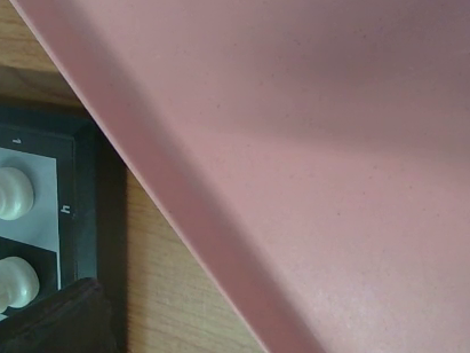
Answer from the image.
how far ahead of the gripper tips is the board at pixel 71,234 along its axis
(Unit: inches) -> 1.9 inches
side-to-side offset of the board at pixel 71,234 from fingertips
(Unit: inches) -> Left by 2.9 inches
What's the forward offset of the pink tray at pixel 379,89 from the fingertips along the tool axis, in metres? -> 0.044 metres
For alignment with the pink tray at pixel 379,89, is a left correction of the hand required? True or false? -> False
